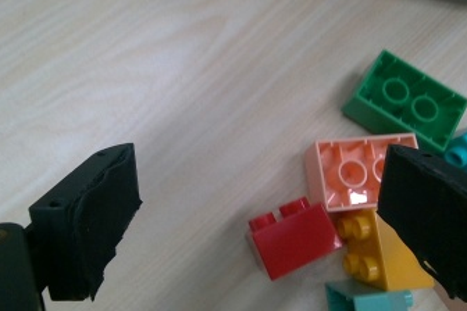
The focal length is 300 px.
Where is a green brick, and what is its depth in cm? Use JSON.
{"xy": [399, 103], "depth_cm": 14.5}
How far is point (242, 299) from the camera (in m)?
0.140
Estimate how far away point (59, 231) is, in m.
0.062
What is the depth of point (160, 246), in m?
0.145
